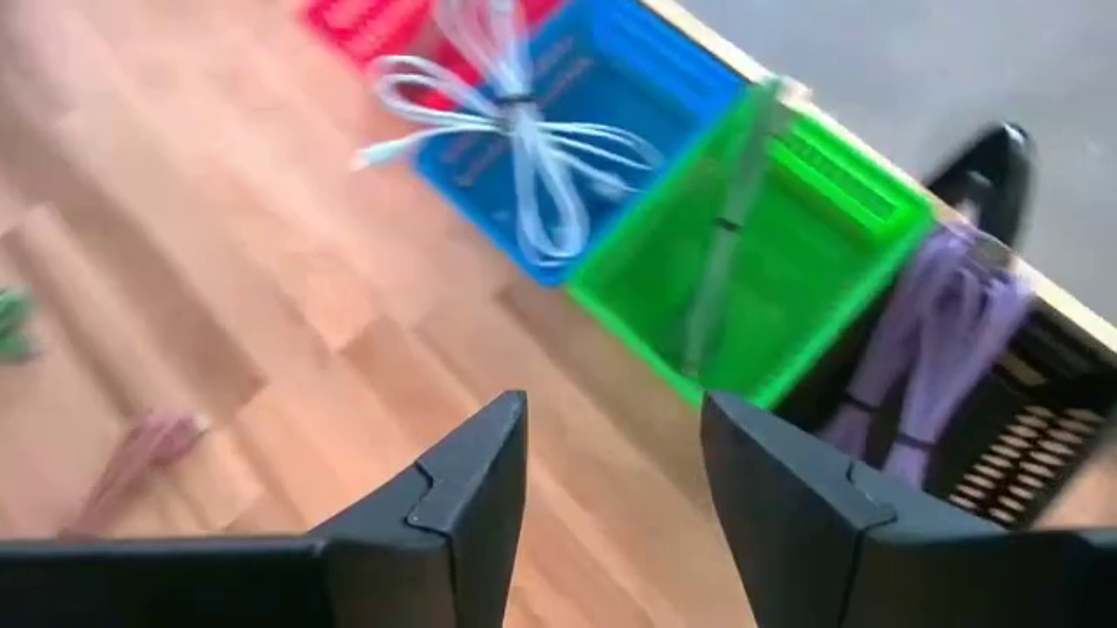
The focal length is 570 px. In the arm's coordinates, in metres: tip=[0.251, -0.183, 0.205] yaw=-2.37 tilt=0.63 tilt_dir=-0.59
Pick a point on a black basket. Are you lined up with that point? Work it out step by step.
Black basket: pixel (1030, 419)
Going straight down, the gripper lands at: (647, 446)
Error right in the picture ≈ 0.183 m
Error up in the picture ≈ 0.012 m
Picture right, in the arm's axes = (cos(yaw), sin(yaw)) = (cos(-2.37), sin(-2.37)) = (-0.717, -0.697)
Picture up, in the arm's axes = (-sin(yaw), cos(yaw)) = (0.697, -0.717)
Move = error right · picture right + error up · picture up = 0.183 · (-0.717, -0.697) + 0.012 · (0.697, -0.717) = (-0.123, -0.136) m
New position = tip + move = (0.251, -0.183) + (-0.123, -0.136) = (0.128, -0.319) m
Length of the move = √((-0.123)² + (-0.136)²) = 0.183 m
Lined up (within 0.02 m)? 0.183 ≥ 0.02, so no
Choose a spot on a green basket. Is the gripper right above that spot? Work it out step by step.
Green basket: pixel (767, 262)
Going straight down, the gripper lands at: (647, 446)
Error right in the picture ≈ 0.073 m
Error up in the picture ≈ 0.105 m
Picture right, in the arm's axes = (cos(yaw), sin(yaw)) = (cos(-2.37), sin(-2.37)) = (-0.717, -0.697)
Picture up, in the arm's axes = (-sin(yaw), cos(yaw)) = (0.697, -0.717)
Move = error right · picture right + error up · picture up = 0.073 · (-0.717, -0.697) + 0.105 · (0.697, -0.717) = (0.021, -0.126) m
New position = tip + move = (0.251, -0.183) + (0.021, -0.126) = (0.272, -0.309) m
Length of the move = √(0.021² + (-0.126)²) = 0.128 m
Lined up (within 0.02 m)? 0.128 ≥ 0.02, so no
